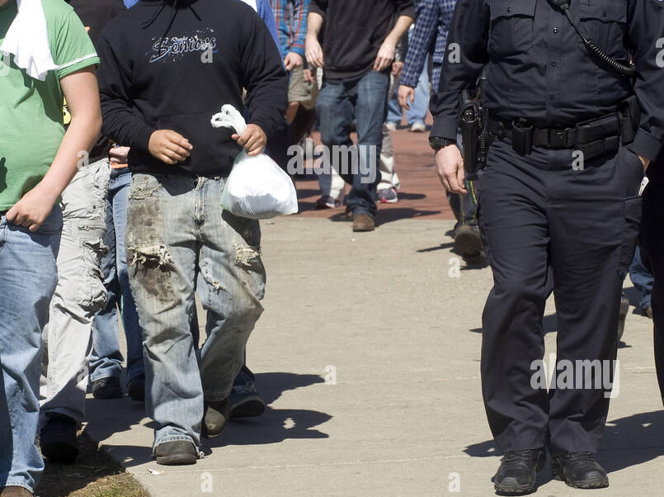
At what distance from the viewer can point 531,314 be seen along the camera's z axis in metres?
5.35

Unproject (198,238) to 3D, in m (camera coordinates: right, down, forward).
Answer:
(-0.50, -0.04, 5.83)

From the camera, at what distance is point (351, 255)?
33.8 ft

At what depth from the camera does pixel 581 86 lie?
5.23 meters

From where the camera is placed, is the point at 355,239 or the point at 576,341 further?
the point at 355,239

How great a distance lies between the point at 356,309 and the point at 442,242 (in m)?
2.14

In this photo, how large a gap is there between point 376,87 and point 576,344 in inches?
243

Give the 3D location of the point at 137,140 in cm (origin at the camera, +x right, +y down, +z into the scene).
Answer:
(-71, -39, 569)

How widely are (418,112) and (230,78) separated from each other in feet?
40.2

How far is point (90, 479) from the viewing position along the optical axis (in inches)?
222

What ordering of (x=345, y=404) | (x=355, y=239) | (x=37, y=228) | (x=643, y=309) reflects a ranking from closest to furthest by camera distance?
(x=37, y=228) < (x=345, y=404) < (x=643, y=309) < (x=355, y=239)

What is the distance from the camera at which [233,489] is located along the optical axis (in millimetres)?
5368

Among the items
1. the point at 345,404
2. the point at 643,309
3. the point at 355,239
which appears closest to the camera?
the point at 345,404

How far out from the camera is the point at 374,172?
1120cm

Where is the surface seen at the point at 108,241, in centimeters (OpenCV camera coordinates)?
(-96, -3, 673)

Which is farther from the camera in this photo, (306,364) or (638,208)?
(306,364)

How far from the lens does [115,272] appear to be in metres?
6.82

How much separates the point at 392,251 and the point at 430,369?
3.21 m

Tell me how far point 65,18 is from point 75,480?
5.41 feet

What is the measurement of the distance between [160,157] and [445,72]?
1.06 meters

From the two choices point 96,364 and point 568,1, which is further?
point 96,364

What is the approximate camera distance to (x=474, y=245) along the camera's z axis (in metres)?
9.50

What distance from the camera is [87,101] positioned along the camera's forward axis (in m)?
5.25
